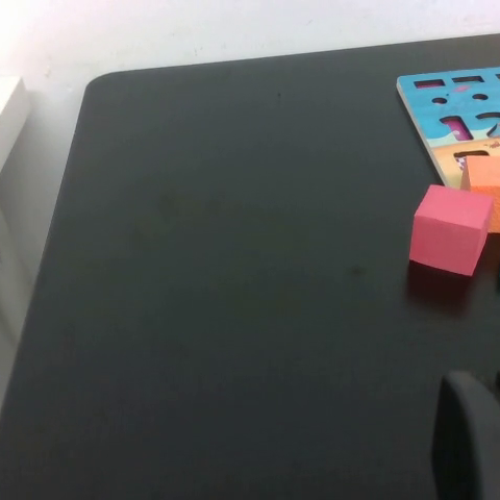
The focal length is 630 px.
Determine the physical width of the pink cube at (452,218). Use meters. 0.037m
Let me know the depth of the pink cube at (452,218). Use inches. 12.6in
